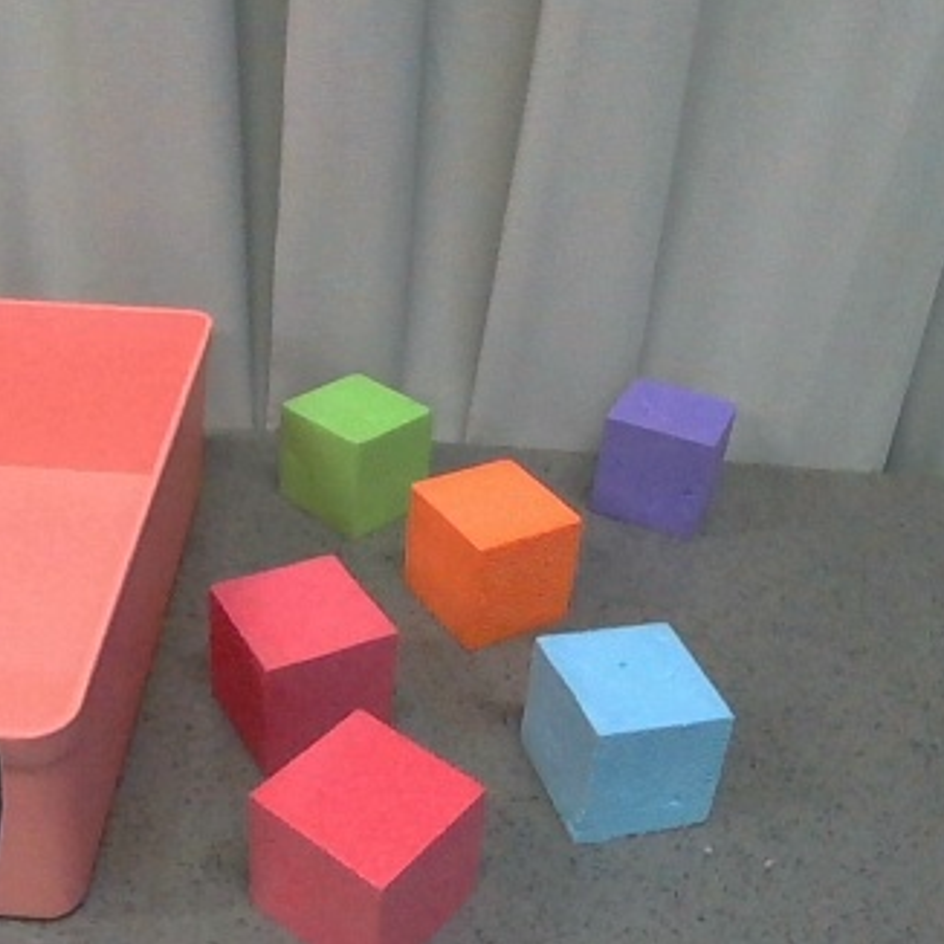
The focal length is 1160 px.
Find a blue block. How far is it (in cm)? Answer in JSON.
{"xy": [629, 722], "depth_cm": 43.6}
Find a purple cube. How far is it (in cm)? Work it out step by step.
Location: (667, 432)
Edge pixels: (642, 523), (678, 389)
Size in pixels = sqrt((678 - 642)^2 + (523 - 389)^2) = 139 px
True size ≈ 7.8 cm
Depth = focal length * true size / size in pixels = 1160 * 7.8 / 139 = 65.1 cm
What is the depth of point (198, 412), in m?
0.611
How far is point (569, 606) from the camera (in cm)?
59.7
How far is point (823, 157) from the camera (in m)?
0.618
